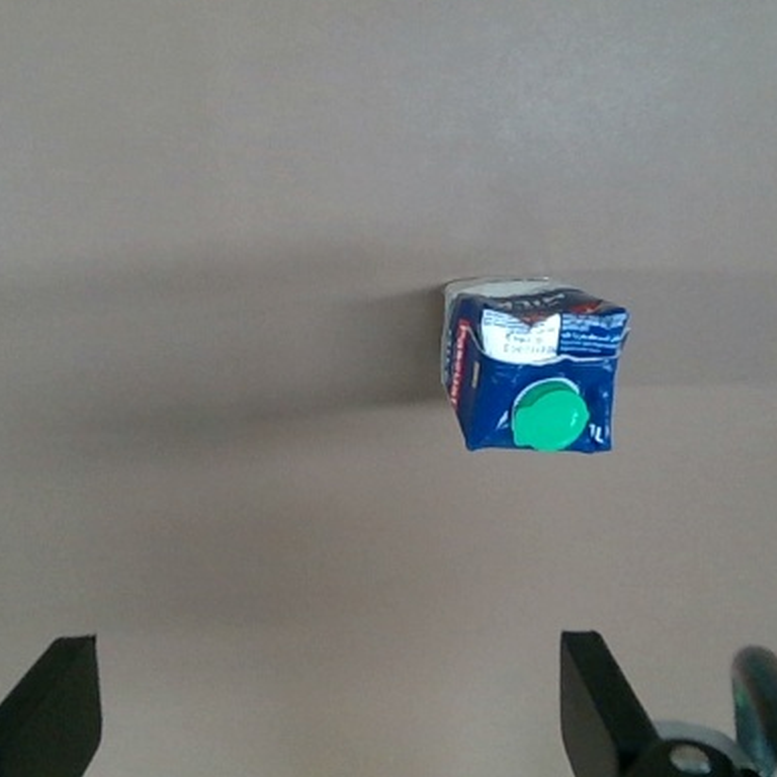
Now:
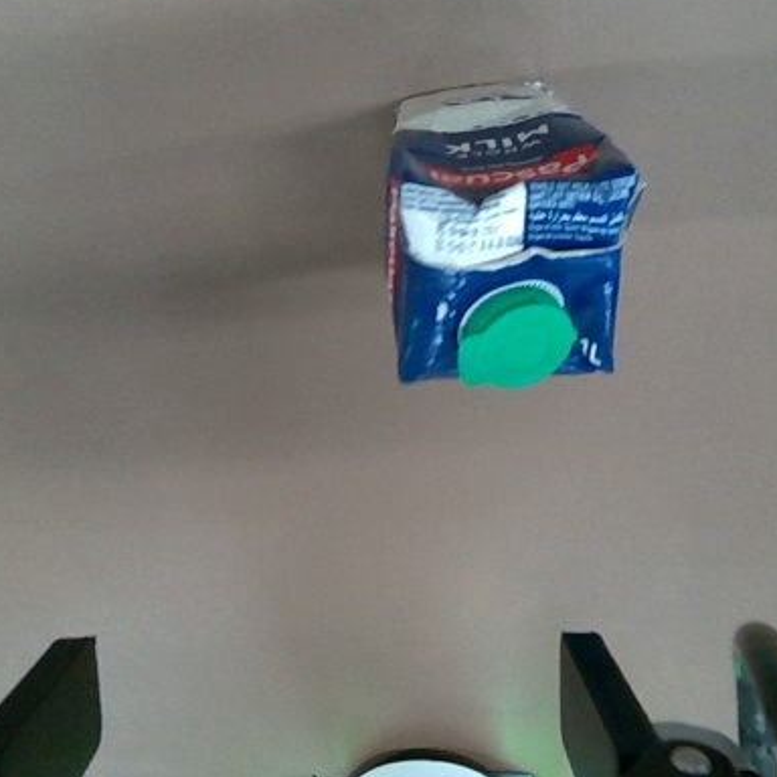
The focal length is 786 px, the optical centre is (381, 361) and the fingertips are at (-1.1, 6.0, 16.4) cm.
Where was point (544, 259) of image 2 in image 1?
[570, 362]
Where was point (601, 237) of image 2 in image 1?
[606, 350]
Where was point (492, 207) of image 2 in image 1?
[539, 326]
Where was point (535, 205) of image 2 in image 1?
[565, 327]
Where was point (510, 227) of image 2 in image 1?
[550, 340]
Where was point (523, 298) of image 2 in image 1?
[556, 386]
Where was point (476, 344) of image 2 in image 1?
[526, 414]
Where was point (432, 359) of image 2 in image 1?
[496, 424]
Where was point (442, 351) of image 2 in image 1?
[503, 418]
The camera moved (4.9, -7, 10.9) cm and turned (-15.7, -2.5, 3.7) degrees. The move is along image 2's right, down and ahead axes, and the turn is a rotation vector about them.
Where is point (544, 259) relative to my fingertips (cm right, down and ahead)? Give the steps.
Match in image 1: (570, 362)
Lens distortion: small
With the camera's turn undone = (570, 362) rotated by (15.7, 2.5, -3.7) degrees = (608, 126)
Shift in y = 126 - 259 = -133 px
Pixels from centre = 126 - 361 = -235 px
Depth = (focal length · move down - pixels from centre · move ahead) / shift = (786 · (-7) - (-235) · 10.9) / (-133) = (-5502 - (-2561.5)) / (-133) = -2940.5 / (-133) = 22.1 cm
Right of the camera = (x - centre x) · depth / focal length = (544 - 381) · 22.1 / 786 = 4.6 cm
Down from the camera = (y - centre y) · depth / focal length = (259 - 361) · 22.1 / 786 = -2.9 cm
From the fingertips = (right, down, depth) - fingertips = (4.6, -2.9, 22.1) - (-1.1, 6.0, 16.4) = (5.7, -8.9, 5.7) cm
Would closing now pinch that exact spot? no
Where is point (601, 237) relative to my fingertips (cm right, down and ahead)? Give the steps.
Match in image 1: (606, 350)
Lens distortion: small
With the camera's turn undone = (606, 350) rotated by (15.7, 2.5, -3.7) degrees = (647, 110)
Shift in y = 110 - 237 = -127 px
Pixels from centre = 110 - 361 = -251 px
Depth = (focal length · move down - pixels from centre · move ahead) / shift = (786 · (-7) - (-251) · 10.9) / (-127) = (-5502 - (-2735.9)) / (-127) = -2766.1 / (-127) = 21.8 cm
Right of the camera = (x - centre x) · depth / focal length = (601 - 381) · 21.8 / 786 = 6.1 cm
Down from the camera = (y - centre y) · depth / focal length = (237 - 361) · 21.8 / 786 = -3.4 cm
From the fingertips = (right, down, depth) - fingertips = (6.1, -3.4, 21.8) - (-1.1, 6.0, 16.4) = (7.2, -9.4, 5.4) cm
Would closing now pinch that exact spot? no
